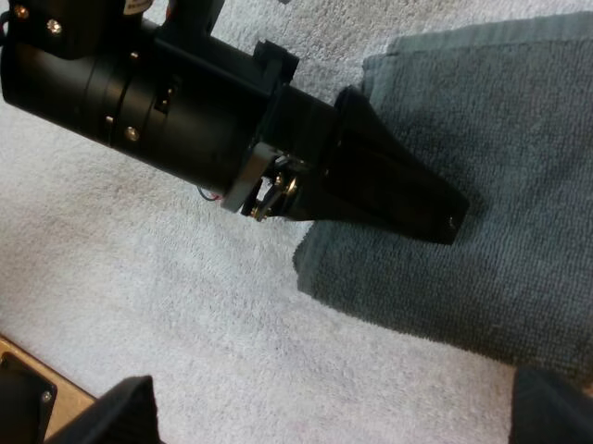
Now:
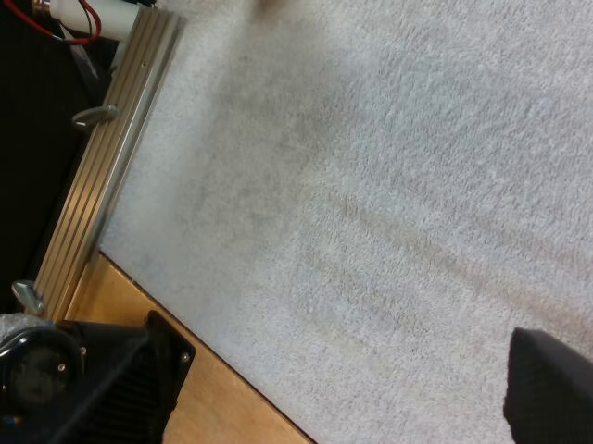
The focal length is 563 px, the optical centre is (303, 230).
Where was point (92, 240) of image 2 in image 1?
out of view
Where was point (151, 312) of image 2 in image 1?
[5, 354]
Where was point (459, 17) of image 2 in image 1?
[280, 17]
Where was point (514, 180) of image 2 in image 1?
hidden
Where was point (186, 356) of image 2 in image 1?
[47, 395]
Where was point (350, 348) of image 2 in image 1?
[215, 359]
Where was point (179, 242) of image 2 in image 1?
[26, 274]
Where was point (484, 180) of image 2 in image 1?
hidden
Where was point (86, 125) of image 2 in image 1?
out of view
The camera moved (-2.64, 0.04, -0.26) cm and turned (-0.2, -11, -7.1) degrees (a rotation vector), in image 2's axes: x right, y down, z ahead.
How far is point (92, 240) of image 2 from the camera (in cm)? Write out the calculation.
In image 1: out of view, so can't triangulate
Depth ~ 65.3 cm
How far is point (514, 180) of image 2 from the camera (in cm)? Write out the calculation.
In image 1: hidden, so can't triangulate
Depth ~ 31.5 cm
